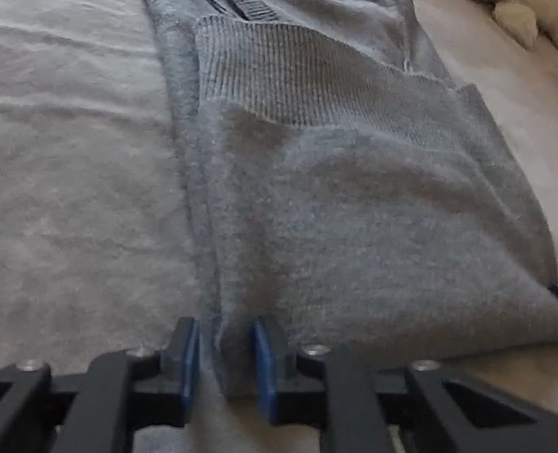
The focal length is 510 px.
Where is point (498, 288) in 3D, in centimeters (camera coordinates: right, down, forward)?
(10.2, 2.9, 21.9)

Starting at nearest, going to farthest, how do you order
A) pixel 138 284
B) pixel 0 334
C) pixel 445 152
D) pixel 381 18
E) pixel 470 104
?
pixel 0 334 → pixel 138 284 → pixel 445 152 → pixel 470 104 → pixel 381 18

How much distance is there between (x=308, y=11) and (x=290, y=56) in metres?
0.115

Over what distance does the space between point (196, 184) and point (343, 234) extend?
0.200 feet

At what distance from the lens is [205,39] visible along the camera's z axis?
0.777 feet

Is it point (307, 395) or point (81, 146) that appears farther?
point (81, 146)

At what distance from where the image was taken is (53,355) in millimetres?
139

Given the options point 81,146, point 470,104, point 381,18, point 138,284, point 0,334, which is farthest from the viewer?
point 381,18

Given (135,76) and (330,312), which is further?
(135,76)

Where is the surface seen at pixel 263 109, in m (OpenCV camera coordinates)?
(-0.007, -0.052, 0.221)

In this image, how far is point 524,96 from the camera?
0.502 metres

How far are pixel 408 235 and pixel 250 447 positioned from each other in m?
0.113

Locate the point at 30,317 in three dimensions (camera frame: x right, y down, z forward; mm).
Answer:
(-75, 29, 141)

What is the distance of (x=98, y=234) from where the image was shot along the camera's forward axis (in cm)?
17.1

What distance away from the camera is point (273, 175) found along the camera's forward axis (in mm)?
202

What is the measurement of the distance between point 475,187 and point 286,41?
128 mm

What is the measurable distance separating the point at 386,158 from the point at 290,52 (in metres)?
0.073

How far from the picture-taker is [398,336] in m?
0.177

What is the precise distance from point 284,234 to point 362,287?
3.5 cm

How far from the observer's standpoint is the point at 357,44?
0.343m

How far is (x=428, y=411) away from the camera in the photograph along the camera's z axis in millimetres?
83

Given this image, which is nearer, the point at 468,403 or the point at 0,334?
the point at 468,403

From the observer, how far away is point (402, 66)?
0.361 metres
